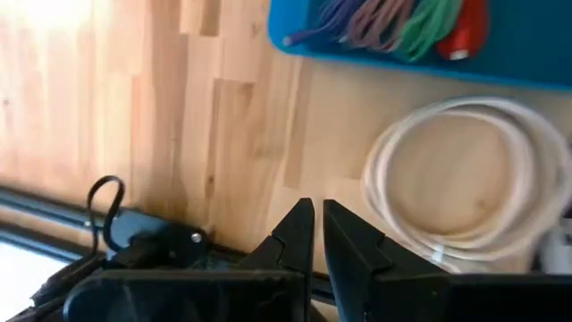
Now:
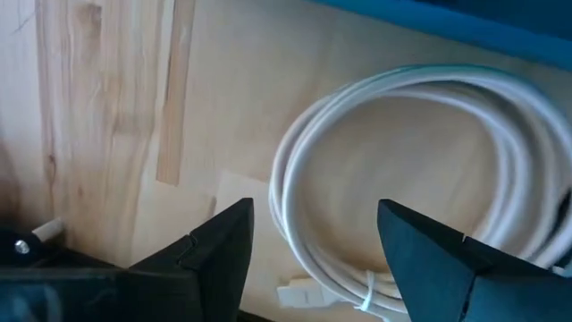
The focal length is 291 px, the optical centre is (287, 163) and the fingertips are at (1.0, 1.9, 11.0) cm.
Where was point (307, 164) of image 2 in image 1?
[391, 164]
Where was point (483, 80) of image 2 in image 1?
[495, 103]
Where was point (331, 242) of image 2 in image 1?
[406, 216]
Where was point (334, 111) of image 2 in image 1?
[407, 128]
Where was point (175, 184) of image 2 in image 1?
[296, 188]
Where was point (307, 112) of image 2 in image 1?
[388, 130]
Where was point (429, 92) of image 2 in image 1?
[463, 111]
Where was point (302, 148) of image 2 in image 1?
[387, 155]
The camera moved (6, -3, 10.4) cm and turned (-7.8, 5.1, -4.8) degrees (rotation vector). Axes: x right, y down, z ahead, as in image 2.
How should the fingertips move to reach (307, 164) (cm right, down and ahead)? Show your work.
In image 1: (391, 164)
Lens distortion: small
With the camera's turn undone = (391, 164) rotated by (7.8, -5.1, 4.8) degrees = (364, 132)
Shift in x = 364 − 307 = 57 px
Pixels from centre = 364 − 287 = 77 px
Depth = (focal length × move right − pixels from centre × move ahead) / shift = (291 × 6 − 77 × 10.4) / 57 = (1746 − 800.8) / 57 = 945.2 / 57 = 16.6 cm
Right of the camera = (x − centre x) × depth / focal length = (307 − 287) × 16.6 / 291 = 1.1 cm
Down from the camera = (y − centre y) × depth / focal length = (164 − 163) × 16.6 / 291 = 0.1 cm
From the fingertips = (right, down, depth) − fingertips = (1.1, 0.1, 16.6) − (1.0, 1.9, 11.0) = (0.1, -1.8, 5.6) cm
Between the fingers? no
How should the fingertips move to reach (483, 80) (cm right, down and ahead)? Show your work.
In image 1: (495, 103)
Lens distortion: small, but the point shifts too little to triangulate reliably
Depth by eye ≈ 13.0 cm
Right of the camera = (x − centre x) × depth / focal length = (483 − 287) × 13.0 / 291 = 8.8 cm
Down from the camera = (y − centre y) × depth / focal length = (80 − 163) × 13.0 / 291 = -3.7 cm
From the fingertips = (right, down, depth) − fingertips = (8.8, -3.7, 13.0) − (1.0, 1.9, 11.0) = (7.8, -5.6, 2.0) cm
Between the fingers? no
